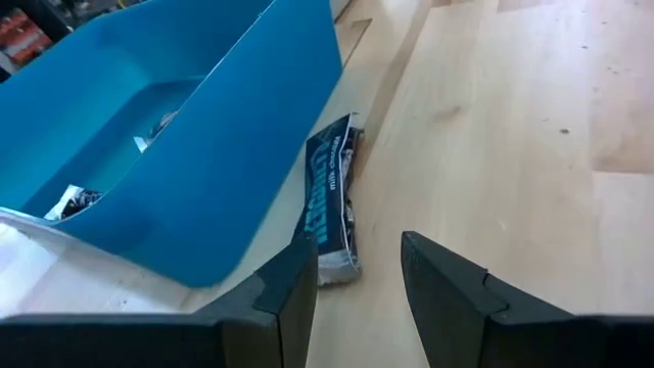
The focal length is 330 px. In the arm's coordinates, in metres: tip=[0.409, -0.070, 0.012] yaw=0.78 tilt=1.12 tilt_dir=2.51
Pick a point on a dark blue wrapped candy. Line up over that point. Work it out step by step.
Dark blue wrapped candy: at (331, 200)
Where the gripper would land: (373, 273)
Gap right in the image ~ -0.011 m
Gap up in the image ~ 0.025 m
Image right, in the arm's axes = (cos(yaw), sin(yaw)) = (cos(0.78), sin(0.78)) = (0.711, 0.703)
Image up, in the arm's axes = (-sin(yaw), cos(yaw)) = (-0.703, 0.711)
Move = gap right * image right + gap up * image up = -0.011 * (0.711, 0.703) + 0.025 * (-0.703, 0.711) = (-0.025, 0.010) m
New position = tip + move = (0.409, -0.070) + (-0.025, 0.010) = (0.384, -0.060) m
Length of the move = sqrt((-0.025)**2 + 0.010**2) = 0.027 m
Lined up before the move (within 0.02 m)? 0.027 >= 0.02, so no
